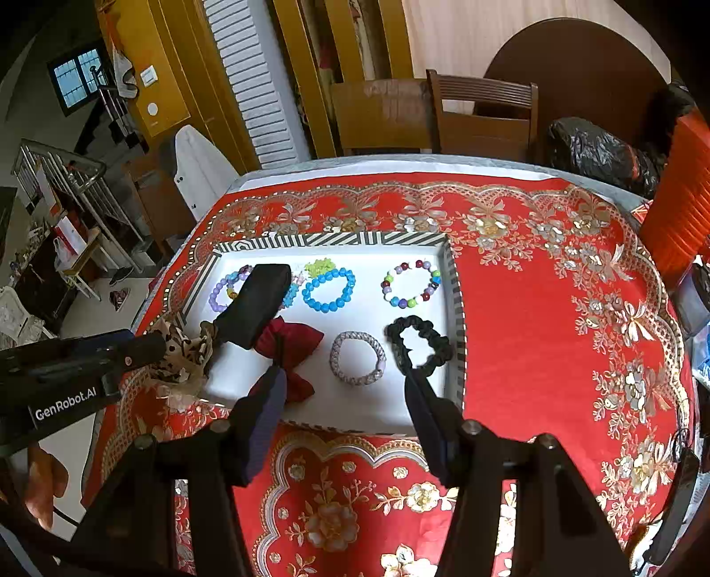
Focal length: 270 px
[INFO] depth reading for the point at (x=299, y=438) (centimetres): 23
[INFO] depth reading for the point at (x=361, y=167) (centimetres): 51
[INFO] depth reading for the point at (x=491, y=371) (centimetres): 23
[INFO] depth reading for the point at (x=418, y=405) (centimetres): 10
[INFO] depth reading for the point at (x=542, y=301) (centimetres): 26
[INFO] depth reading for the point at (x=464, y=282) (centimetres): 30
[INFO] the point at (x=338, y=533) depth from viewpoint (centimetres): 17
